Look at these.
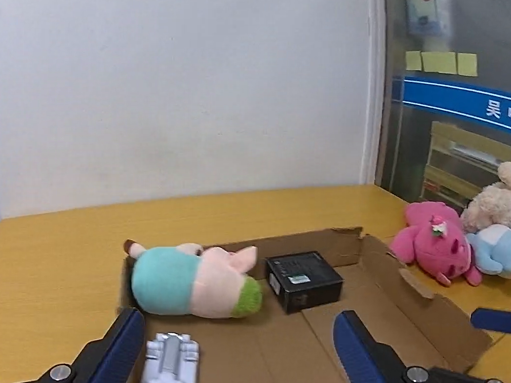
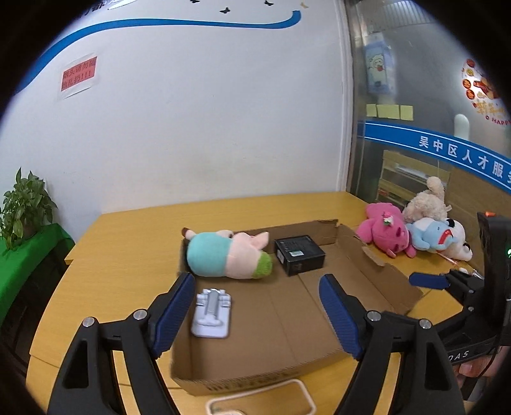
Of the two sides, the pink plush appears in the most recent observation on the right.
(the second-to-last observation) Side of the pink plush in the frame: right.
